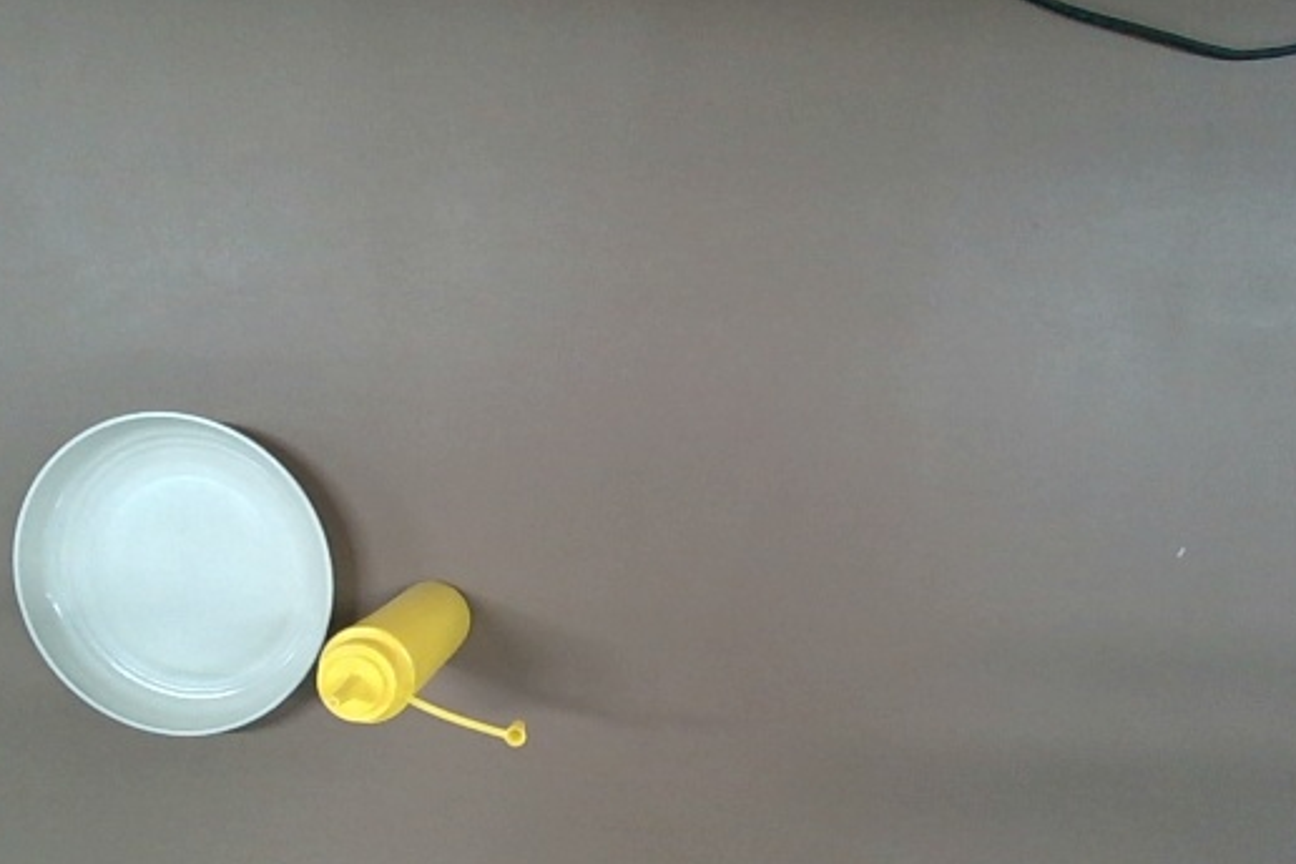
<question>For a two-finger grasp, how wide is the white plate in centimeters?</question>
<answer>19.8 cm</answer>
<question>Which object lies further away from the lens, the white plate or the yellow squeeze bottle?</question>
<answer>The white plate</answer>
